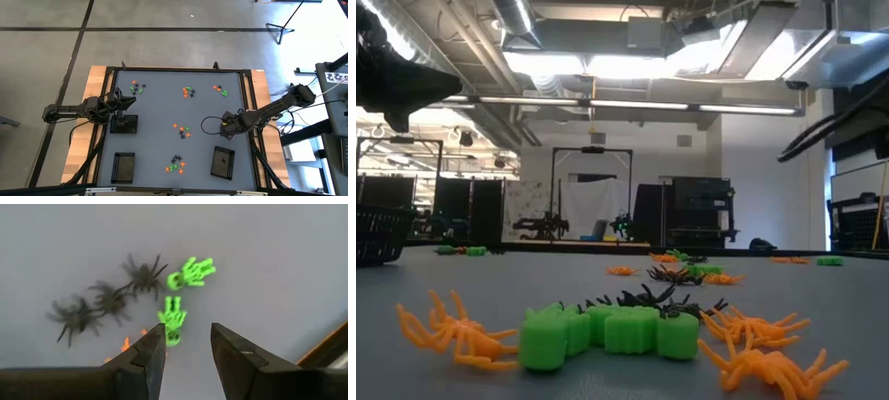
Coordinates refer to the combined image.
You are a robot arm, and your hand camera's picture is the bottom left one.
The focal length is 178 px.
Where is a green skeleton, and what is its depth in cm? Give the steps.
Pixel: (173, 319)
Endpoints: (166, 295), (180, 339)
Size in pixels = √((180 - 166)² + (339 - 295)²) = 46 px
Physical size ≈ 3.5 cm
Distance = focal length · physical size / size in pixels = 178 · 3.5 / 46 = 13.5 cm
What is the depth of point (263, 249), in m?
0.136
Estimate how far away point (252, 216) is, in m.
0.131
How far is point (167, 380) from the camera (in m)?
0.139
